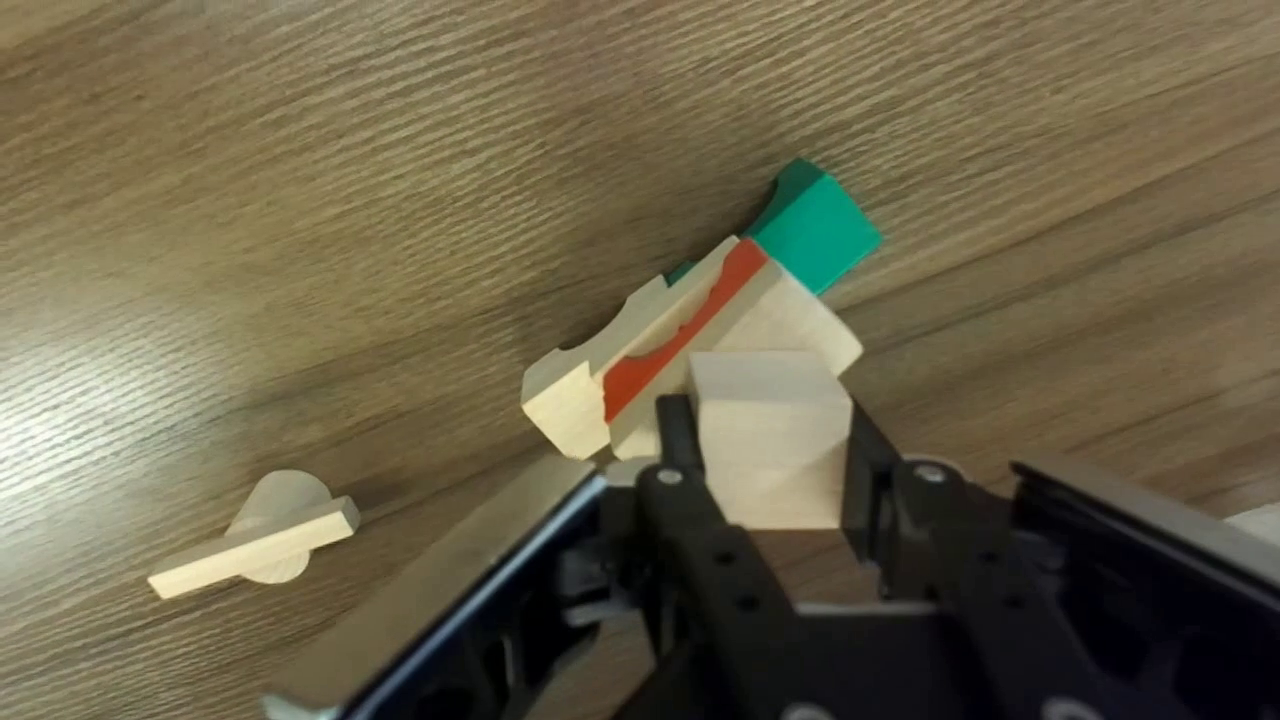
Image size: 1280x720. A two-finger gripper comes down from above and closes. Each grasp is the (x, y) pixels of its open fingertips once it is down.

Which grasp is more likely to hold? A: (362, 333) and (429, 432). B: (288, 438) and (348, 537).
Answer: B

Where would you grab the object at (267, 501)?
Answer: [[170, 520], [400, 497]]

